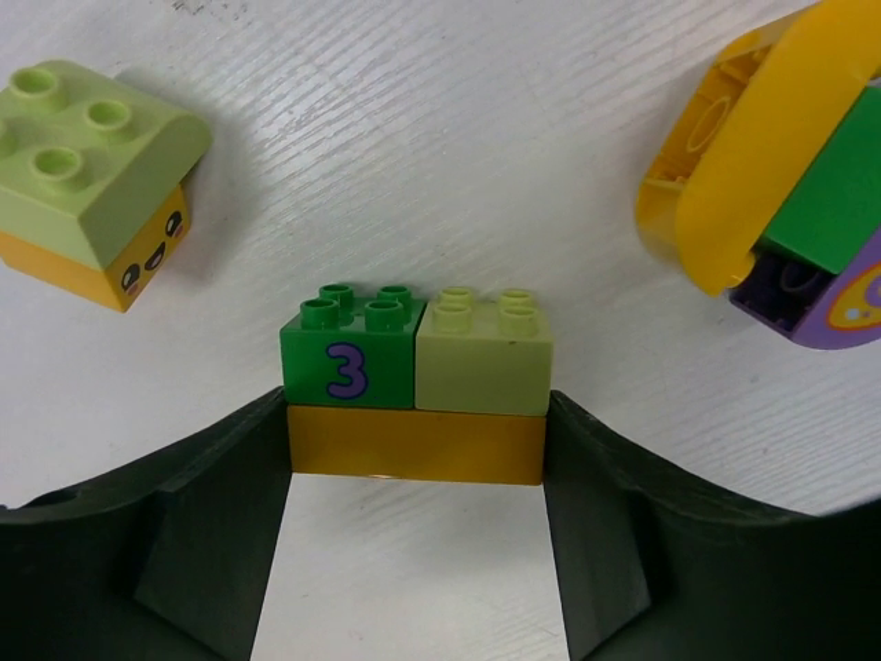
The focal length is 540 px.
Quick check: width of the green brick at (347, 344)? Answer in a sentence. The estimated width of the green brick at (347, 344) is 3.2 cm.
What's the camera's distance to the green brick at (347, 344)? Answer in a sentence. Seen from the camera, the green brick at (347, 344) lies at a depth of 12.7 cm.
